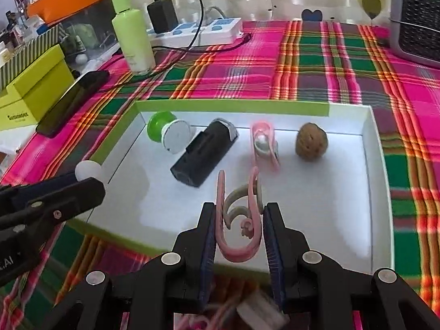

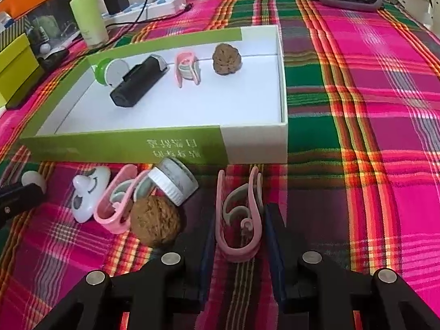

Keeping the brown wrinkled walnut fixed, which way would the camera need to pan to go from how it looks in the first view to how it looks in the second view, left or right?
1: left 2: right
2
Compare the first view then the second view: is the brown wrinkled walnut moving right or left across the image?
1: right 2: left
2
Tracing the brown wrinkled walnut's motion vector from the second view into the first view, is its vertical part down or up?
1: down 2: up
1
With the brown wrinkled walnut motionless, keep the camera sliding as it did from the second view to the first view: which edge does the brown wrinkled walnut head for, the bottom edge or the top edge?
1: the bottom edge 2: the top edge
1
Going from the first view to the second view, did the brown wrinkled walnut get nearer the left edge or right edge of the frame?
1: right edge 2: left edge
2
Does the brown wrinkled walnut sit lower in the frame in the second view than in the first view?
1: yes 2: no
2
